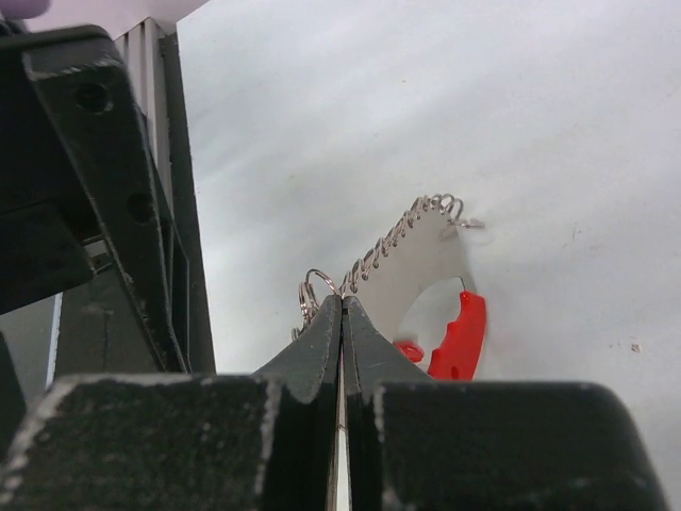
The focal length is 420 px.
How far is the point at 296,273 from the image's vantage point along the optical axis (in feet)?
1.01

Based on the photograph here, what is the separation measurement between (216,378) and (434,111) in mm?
323

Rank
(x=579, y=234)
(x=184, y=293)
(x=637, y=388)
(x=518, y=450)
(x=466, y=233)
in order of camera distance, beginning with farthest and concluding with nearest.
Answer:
(x=466, y=233), (x=579, y=234), (x=637, y=388), (x=184, y=293), (x=518, y=450)

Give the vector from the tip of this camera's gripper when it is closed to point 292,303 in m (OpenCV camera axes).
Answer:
(-0.037, 0.016, 0.150)

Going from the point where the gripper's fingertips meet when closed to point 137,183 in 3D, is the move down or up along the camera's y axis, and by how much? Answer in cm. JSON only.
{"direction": "up", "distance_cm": 3.9}

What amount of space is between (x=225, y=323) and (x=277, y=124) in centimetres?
19.0

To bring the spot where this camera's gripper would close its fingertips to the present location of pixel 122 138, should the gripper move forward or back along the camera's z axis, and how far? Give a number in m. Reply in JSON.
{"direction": "back", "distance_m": 0.032}

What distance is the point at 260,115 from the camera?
401mm

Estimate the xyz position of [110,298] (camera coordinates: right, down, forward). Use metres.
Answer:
(-0.211, 0.036, 0.370)

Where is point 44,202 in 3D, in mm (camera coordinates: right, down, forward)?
(-100, -18, 137)

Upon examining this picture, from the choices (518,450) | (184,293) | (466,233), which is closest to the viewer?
(518,450)

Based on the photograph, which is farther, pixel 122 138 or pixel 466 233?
pixel 466 233

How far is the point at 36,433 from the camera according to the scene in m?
0.03

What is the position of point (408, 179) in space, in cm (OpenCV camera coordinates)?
(4.6, -5.8, 30.5)

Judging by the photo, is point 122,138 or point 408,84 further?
point 408,84

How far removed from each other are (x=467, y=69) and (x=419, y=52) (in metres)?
0.05

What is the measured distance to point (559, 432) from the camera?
0.03 metres

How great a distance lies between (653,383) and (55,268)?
272 mm

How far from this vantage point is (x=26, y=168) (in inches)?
4.94

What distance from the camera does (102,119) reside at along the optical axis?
0.11 m

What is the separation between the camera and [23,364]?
1.254 ft

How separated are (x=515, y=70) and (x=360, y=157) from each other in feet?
0.43

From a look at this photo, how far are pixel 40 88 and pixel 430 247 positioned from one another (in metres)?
0.22

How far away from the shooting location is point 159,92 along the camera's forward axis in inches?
19.34

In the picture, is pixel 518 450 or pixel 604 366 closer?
pixel 518 450

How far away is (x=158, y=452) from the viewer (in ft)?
0.10

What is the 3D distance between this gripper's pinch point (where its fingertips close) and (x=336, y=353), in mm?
56
